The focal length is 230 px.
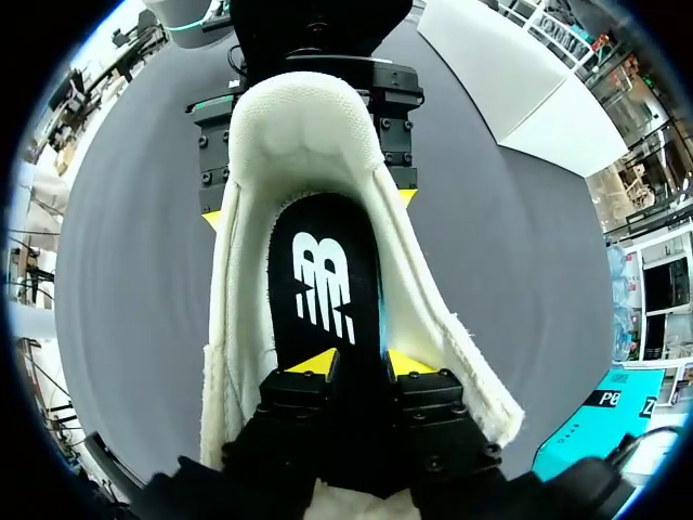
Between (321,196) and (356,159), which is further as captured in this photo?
(321,196)

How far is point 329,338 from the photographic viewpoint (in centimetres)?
11.2

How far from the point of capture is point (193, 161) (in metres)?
0.151

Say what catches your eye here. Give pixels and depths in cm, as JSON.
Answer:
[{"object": "smooth black insole", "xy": [326, 261], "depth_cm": 10.9}]

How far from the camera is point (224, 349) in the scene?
6.8cm

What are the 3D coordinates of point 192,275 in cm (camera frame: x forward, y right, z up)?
(13.6, -12.8, -0.7)

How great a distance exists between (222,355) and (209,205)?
0.075m

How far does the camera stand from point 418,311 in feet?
0.273

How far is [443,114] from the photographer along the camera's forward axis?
20.9cm

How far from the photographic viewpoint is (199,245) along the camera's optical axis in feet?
0.462

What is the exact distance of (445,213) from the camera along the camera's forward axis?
181mm

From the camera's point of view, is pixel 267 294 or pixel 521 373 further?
pixel 521 373

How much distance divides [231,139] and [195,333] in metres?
0.142

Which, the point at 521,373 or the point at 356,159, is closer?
the point at 356,159

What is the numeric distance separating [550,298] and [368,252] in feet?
0.746

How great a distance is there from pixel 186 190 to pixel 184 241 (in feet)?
0.158

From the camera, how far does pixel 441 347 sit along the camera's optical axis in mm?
81

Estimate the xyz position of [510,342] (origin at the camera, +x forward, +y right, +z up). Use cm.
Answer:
(17.0, 13.7, -7.0)
